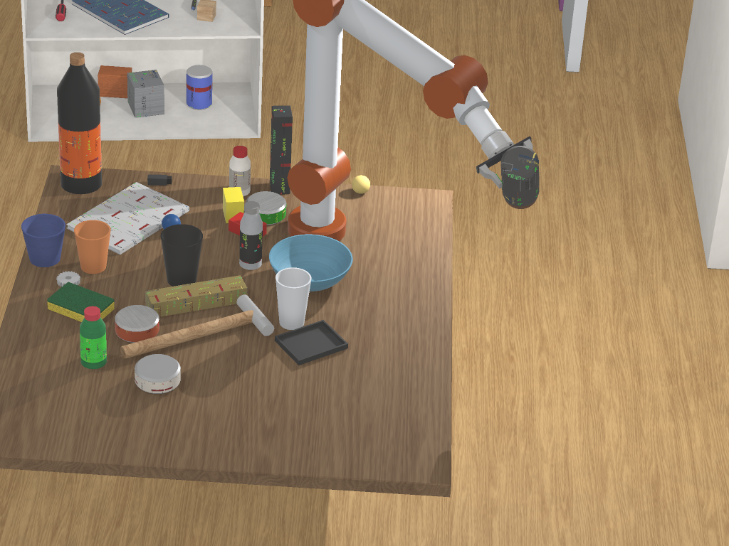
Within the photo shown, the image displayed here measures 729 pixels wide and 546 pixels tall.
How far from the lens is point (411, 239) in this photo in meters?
4.281

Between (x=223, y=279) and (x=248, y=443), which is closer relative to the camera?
(x=248, y=443)

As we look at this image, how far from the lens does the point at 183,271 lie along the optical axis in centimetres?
406.4

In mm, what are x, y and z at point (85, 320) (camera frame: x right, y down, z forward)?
(-519, 88, 3818)

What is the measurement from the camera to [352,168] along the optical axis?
5663mm

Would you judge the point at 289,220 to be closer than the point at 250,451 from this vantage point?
No

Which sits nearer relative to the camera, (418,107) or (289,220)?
(289,220)

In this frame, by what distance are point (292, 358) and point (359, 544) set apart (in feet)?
2.156

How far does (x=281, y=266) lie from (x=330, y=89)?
374mm

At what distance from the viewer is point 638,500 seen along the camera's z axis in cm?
457.2

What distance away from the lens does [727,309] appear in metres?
5.197

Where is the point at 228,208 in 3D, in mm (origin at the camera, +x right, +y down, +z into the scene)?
(-283, -134, 4274)

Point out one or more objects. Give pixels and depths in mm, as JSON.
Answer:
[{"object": "box", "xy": [196, 296], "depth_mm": 4014}, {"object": "can", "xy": [137, 323], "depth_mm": 3930}]

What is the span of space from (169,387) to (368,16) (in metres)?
0.812

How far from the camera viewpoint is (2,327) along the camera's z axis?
3.957 m

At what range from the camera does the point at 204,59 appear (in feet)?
19.520

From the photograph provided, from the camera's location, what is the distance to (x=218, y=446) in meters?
3.698

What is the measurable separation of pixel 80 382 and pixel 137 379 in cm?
11.0
